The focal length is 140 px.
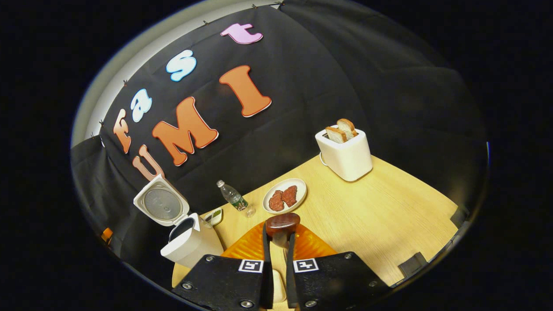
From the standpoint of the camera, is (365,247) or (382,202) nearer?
(365,247)

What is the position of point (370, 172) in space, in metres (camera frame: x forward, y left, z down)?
(0.404, -0.323, 0.066)

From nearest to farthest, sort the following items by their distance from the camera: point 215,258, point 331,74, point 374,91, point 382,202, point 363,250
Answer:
point 215,258, point 363,250, point 382,202, point 374,91, point 331,74

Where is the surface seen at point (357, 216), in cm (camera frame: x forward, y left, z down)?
(29.2, -21.4, 18.0)

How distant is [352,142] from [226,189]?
1.622 ft

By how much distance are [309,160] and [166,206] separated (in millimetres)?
847

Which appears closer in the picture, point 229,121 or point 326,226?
point 326,226

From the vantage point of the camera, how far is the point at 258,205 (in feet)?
2.044

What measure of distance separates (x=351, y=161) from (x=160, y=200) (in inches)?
31.46

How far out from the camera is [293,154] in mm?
814

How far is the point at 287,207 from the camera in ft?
1.606

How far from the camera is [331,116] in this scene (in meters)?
0.750

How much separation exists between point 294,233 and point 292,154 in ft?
2.352

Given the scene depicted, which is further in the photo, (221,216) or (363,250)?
(221,216)

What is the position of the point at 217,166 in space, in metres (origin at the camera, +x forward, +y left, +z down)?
(0.771, 0.345, 0.073)

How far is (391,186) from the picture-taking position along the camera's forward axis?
0.297m

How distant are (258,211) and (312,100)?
0.694 m

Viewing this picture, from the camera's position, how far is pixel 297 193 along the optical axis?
54.3cm

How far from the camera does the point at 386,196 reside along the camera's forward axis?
0.926ft

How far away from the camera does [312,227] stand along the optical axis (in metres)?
0.347

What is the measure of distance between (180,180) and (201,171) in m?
0.193

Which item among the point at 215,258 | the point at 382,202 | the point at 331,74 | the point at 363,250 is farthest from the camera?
the point at 331,74

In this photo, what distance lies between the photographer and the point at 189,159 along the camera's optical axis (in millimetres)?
723
